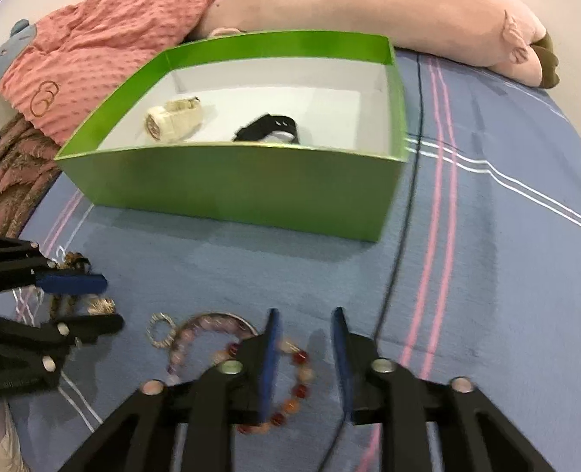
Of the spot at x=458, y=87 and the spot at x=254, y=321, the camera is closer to the spot at x=254, y=321.
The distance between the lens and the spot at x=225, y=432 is 5 cm.
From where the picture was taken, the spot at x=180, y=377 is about 13 cm away.
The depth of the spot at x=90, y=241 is 20 cm.
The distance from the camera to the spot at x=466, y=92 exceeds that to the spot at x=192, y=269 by 10 cm.
